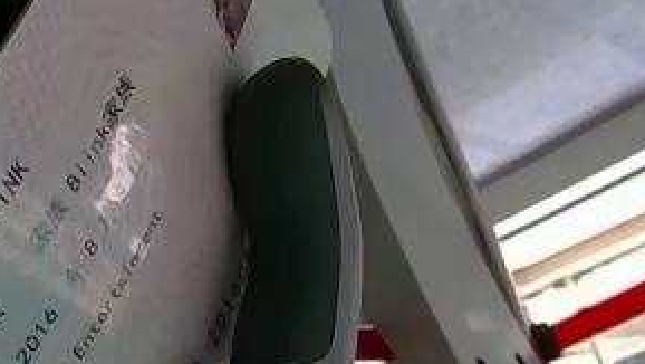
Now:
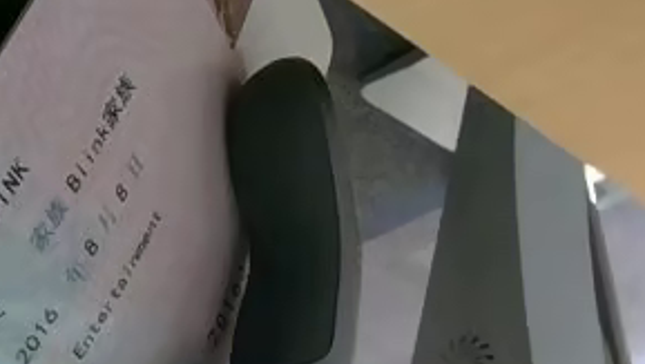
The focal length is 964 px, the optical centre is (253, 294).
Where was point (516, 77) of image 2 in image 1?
out of view
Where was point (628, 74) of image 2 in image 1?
out of view
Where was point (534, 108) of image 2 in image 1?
out of view
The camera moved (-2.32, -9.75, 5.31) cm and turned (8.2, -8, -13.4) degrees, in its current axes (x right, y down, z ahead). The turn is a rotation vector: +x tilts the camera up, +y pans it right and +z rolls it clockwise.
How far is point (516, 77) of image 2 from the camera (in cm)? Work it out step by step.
Match in image 1: out of view, so can't triangulate
Depth by eye ~ 31.7 cm
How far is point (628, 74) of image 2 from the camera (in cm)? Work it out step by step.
Match in image 1: out of view, so can't triangulate
Depth by eye ~ 31.8 cm
